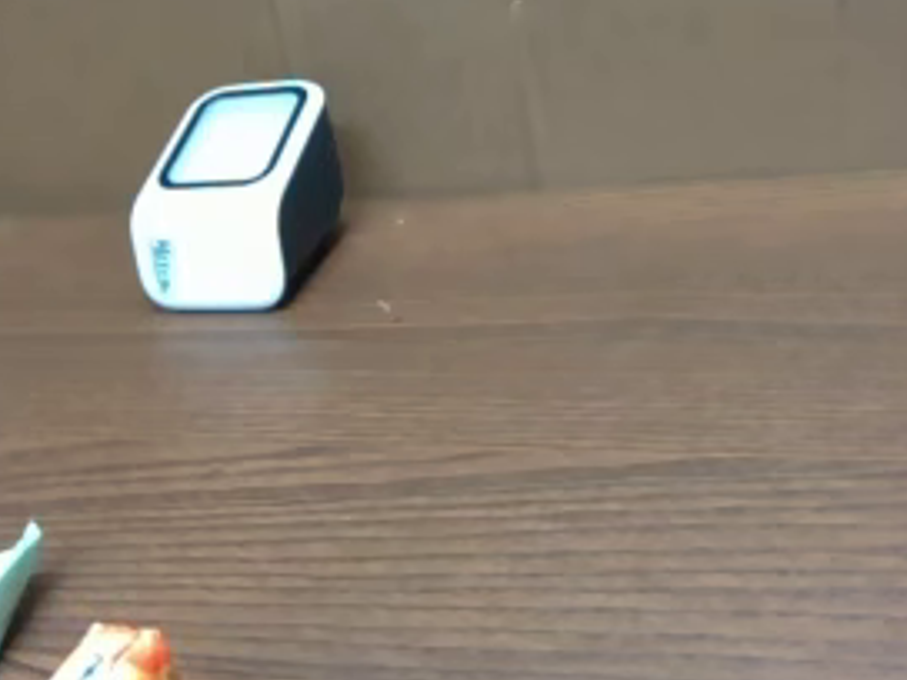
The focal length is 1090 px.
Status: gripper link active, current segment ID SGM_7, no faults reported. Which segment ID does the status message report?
SGM_7
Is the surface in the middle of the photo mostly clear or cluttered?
Mostly clear
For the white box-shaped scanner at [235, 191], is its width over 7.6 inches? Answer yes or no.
no
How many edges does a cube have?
A cube has twelve edges.
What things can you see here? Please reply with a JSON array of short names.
["white and black box-shaped device", "wooden surface", "greyish-brown wall", "pale green object at the left edge", "orange and white object at the bottom edge"]
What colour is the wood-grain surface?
Brown
